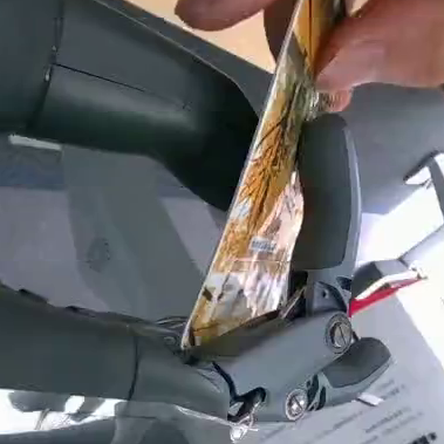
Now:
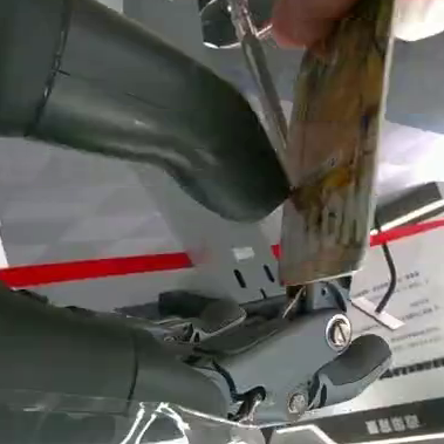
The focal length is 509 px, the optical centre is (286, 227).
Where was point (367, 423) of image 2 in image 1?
out of view
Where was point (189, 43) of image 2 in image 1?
hidden
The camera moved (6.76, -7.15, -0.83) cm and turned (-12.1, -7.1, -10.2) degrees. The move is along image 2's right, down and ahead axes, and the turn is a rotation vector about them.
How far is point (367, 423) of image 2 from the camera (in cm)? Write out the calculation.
Same point in image 1: out of view, so can't triangulate
Depth by eye ≈ 588.1 cm
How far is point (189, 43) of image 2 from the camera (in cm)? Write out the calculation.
Same point in image 1: hidden, so can't triangulate
Depth by eye ≈ 136.6 cm
